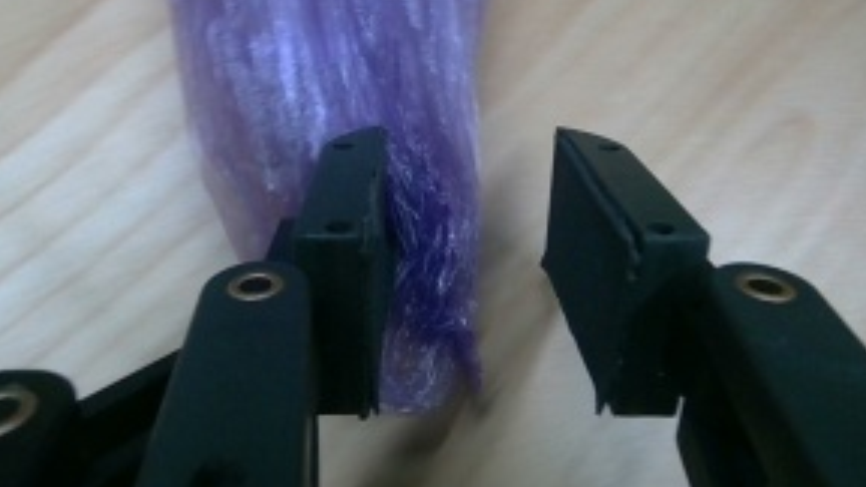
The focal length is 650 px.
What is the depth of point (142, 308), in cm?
10.4
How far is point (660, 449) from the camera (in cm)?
10.1
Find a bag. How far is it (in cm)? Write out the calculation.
Position in the image: (338, 10)
Endpoints: (190, 115), (476, 115)
Span in pixels = 476 - 190 = 286 px
Real span ≈ 4.7 cm
Distance from the camera = focal length · real span / span in pixels = 650 · 4.7 / 286 = 10.7 cm
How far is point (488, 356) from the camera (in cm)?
10.2
